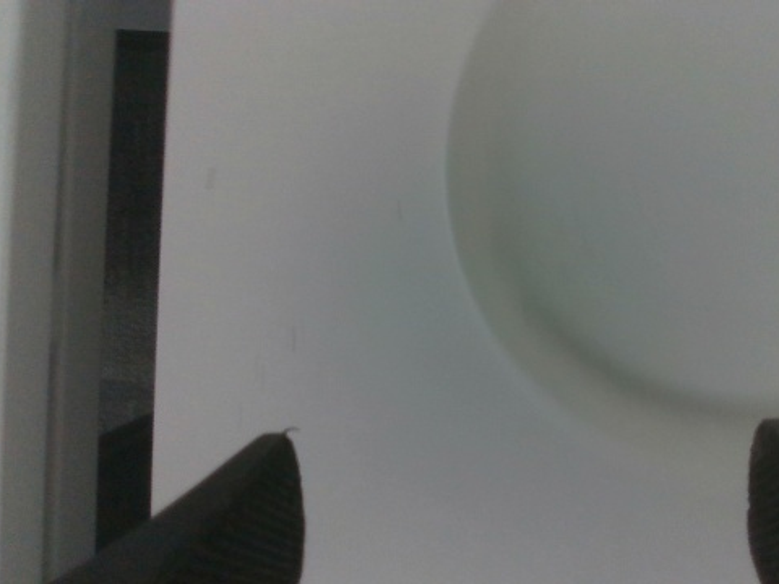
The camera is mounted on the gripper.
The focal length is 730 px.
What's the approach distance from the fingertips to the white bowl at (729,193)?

around 13.9 centimeters

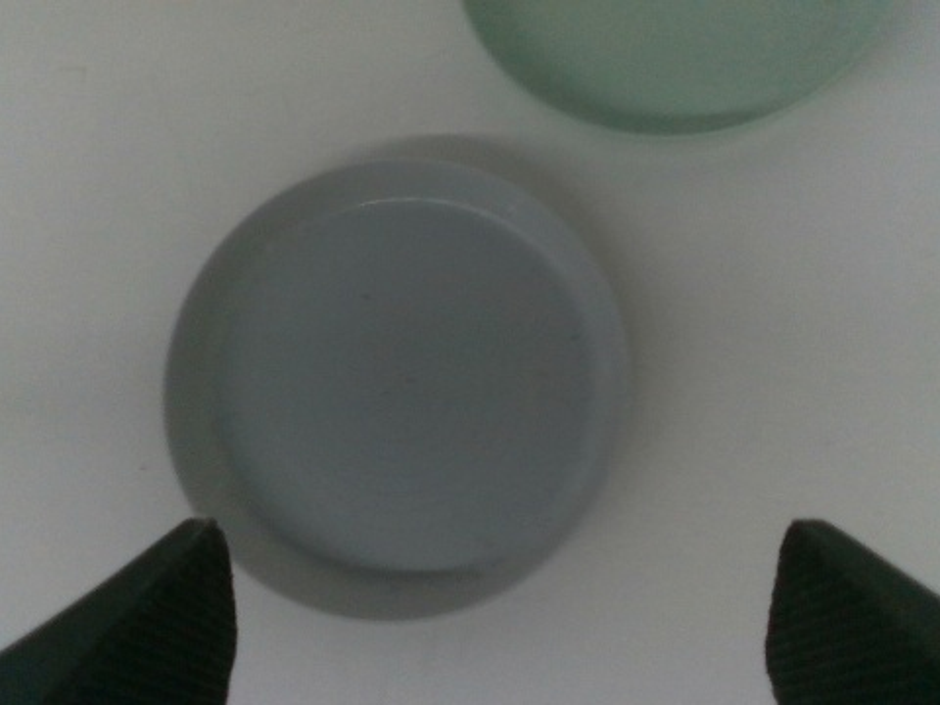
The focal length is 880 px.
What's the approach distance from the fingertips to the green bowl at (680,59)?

around 29.5 centimeters

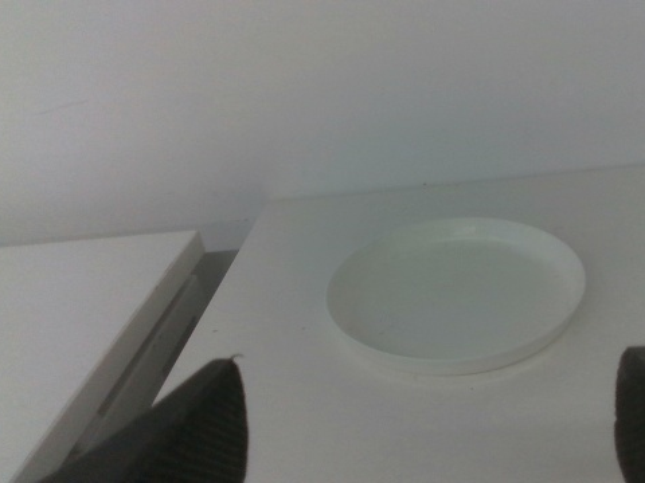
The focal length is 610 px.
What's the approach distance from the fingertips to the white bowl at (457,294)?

around 30.4 centimeters

